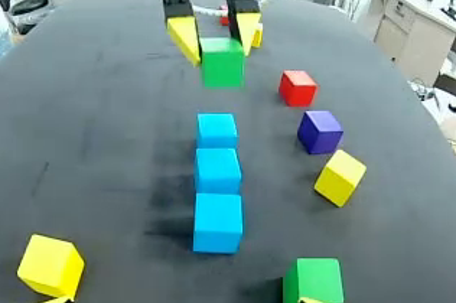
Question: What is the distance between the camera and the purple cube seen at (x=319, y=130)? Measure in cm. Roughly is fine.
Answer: 25 cm

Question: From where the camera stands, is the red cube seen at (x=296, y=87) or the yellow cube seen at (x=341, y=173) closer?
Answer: The yellow cube

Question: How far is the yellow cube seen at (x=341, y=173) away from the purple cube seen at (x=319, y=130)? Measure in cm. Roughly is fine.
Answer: 5 cm

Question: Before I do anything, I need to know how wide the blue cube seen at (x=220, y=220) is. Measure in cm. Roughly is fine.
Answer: 3 cm

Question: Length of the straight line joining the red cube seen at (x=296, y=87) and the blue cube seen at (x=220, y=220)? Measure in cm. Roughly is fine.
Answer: 20 cm

